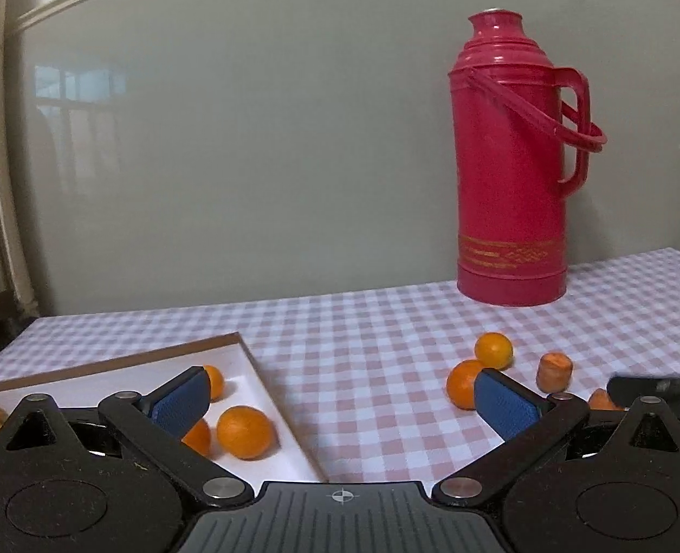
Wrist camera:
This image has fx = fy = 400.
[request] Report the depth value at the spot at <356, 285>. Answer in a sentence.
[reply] From where the picture was taken, the spot at <356, 285> is about 61.5 centimetres away.
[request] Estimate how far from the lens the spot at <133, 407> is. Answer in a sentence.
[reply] Judging by eye, the spot at <133, 407> is 8.7 centimetres from the camera.
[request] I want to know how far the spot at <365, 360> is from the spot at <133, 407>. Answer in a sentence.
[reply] The spot at <365, 360> and the spot at <133, 407> are 31.5 centimetres apart.
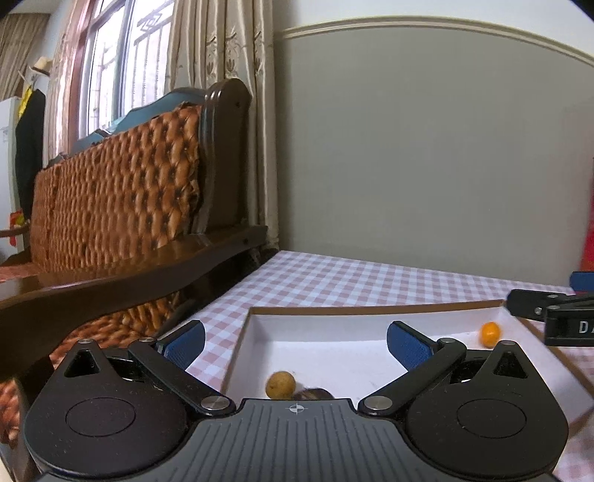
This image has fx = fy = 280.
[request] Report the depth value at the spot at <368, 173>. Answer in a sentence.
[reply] From where the picture was taken, the spot at <368, 173> is about 56.3 centimetres away.
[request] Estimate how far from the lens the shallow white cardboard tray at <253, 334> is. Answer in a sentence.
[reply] Judging by eye, the shallow white cardboard tray at <253, 334> is 29.0 centimetres from the camera.
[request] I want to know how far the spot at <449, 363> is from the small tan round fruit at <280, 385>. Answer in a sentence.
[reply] The spot at <449, 363> and the small tan round fruit at <280, 385> are 17.2 centimetres apart.
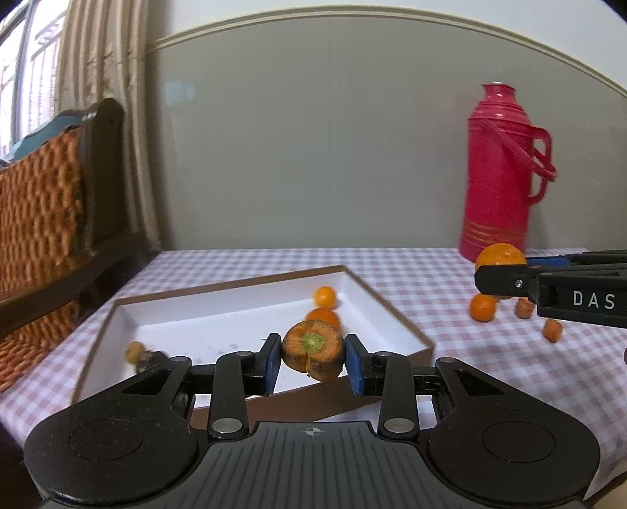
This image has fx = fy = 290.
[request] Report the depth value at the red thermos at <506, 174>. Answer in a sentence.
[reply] From where the picture was taken, the red thermos at <506, 174> is about 43.4 centimetres away.
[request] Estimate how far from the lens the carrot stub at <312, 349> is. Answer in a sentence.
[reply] Judging by eye, the carrot stub at <312, 349> is 13.8 centimetres from the camera.
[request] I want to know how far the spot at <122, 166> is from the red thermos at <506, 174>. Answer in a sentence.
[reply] The spot at <122, 166> and the red thermos at <506, 174> are 82.9 centimetres apart.
